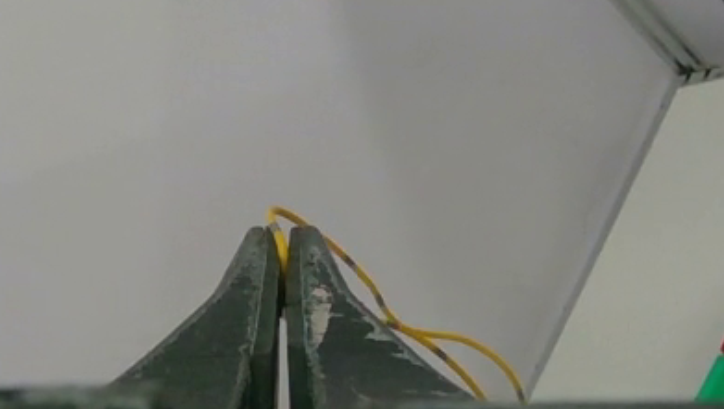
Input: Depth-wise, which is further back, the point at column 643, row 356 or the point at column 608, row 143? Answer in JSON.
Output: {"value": "point at column 608, row 143"}
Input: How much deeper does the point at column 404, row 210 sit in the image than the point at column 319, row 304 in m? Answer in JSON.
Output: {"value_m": 0.800}
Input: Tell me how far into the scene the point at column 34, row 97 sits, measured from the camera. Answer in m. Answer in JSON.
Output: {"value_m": 0.708}
